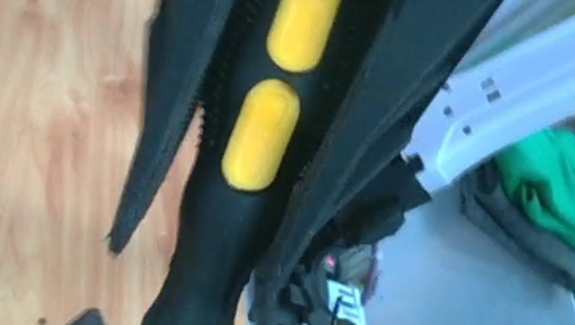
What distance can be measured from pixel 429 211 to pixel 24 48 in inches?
17.94

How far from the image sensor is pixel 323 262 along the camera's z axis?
60.1cm

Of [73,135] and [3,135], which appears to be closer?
[3,135]

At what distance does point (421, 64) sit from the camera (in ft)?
0.445

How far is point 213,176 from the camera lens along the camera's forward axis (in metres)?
0.142

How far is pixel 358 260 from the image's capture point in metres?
0.619

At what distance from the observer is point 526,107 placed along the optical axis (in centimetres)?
46.3

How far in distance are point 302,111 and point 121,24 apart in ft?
1.626

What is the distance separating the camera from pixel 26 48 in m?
0.518

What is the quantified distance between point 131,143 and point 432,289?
34.2 centimetres

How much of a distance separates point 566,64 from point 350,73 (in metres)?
0.352

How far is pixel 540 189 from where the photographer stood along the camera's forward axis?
810 mm

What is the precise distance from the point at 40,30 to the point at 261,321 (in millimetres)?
286

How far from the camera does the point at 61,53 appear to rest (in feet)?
1.772

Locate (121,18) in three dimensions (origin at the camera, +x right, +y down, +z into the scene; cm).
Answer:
(-14.8, -12.6, 60.9)

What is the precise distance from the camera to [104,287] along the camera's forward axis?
0.447 m

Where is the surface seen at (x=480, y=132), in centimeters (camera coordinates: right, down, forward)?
(12.5, -1.8, 47.0)

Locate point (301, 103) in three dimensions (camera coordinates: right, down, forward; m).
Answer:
(0.002, -0.012, 0.144)

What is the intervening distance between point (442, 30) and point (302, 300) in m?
0.440

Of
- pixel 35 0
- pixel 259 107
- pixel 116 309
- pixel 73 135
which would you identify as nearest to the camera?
pixel 259 107

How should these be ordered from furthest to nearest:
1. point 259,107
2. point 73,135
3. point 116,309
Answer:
point 73,135, point 116,309, point 259,107

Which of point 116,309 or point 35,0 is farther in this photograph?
point 35,0

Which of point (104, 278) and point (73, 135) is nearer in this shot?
point (104, 278)
